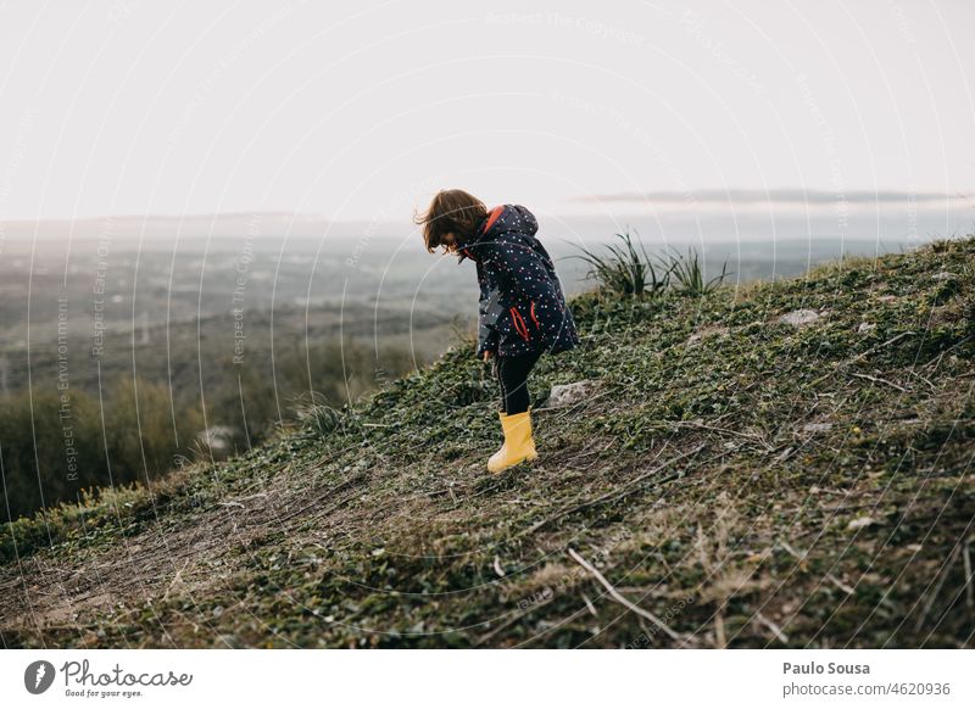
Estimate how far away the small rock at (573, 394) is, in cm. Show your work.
Edge pixels: (543, 405), (596, 383)
Physical span ≈ 38.6 cm
Span in pixels = √((596 − 543)² + (405 − 383)²) = 57 px
Focal length ≈ 740 px
Depth = focal length × physical span / span in pixels = 740 × 38.6 / 57 = 501.1 cm
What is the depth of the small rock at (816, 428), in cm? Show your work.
Edge pixels: (802, 428), (832, 427)
Physical span ≈ 13.5 cm
Span in pixels = √((832 − 802)² + (428 − 427)²) = 30 px
Depth = focal length × physical span / span in pixels = 740 × 13.5 / 30 = 333.0 cm
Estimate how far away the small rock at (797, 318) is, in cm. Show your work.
Edge pixels: (779, 320), (820, 314)
Physical span ≈ 28.2 cm
Span in pixels = √((820 − 779)² + (320 − 314)²) = 41 px
Depth = focal length × physical span / span in pixels = 740 × 28.2 / 41 = 509.0 cm
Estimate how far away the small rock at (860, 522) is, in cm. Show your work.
Edge pixels: (846, 527), (874, 519)
Physical span ≈ 10.3 cm
Span in pixels = √((874 − 846)² + (527 − 519)²) = 29 px
Depth = focal length × physical span / span in pixels = 740 × 10.3 / 29 = 262.8 cm
